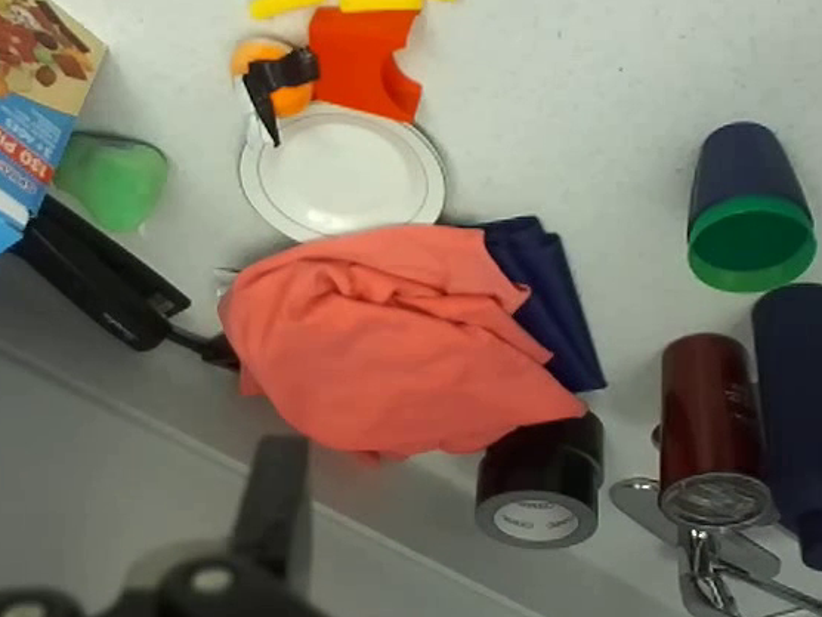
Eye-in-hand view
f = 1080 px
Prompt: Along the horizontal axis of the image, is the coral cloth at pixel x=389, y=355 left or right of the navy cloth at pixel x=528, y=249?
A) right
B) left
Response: B)

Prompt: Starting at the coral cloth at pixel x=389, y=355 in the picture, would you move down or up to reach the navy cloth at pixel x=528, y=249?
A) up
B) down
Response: A)

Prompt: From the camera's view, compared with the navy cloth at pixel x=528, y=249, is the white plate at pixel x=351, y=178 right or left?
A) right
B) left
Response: B)

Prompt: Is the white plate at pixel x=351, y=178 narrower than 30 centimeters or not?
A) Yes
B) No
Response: A)

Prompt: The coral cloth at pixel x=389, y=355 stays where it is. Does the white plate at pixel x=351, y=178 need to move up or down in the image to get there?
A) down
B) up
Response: A)

